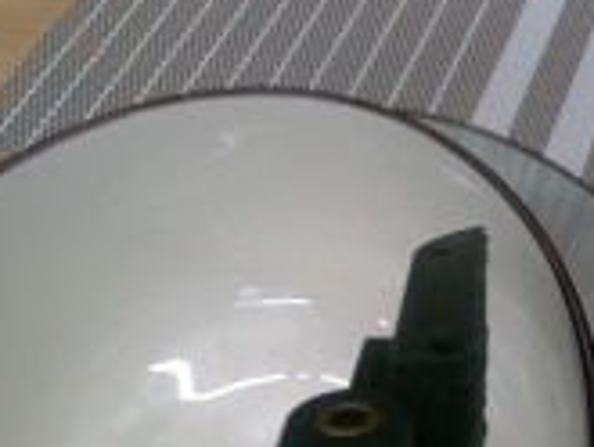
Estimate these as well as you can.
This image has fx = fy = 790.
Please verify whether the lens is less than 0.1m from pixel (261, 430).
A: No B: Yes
A
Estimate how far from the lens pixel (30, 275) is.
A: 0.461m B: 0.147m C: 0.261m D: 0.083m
B
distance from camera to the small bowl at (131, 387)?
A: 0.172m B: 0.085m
A
